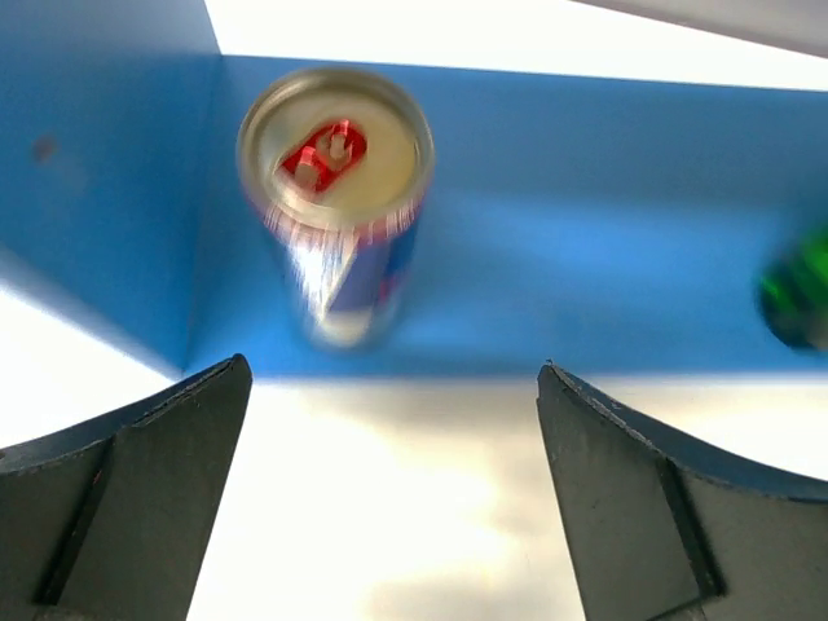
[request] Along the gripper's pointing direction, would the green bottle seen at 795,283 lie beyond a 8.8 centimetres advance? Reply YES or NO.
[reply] YES
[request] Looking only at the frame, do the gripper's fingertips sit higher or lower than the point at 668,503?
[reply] higher
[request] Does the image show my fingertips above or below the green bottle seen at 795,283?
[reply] below
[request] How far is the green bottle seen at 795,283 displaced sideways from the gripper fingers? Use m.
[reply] 0.217 metres right
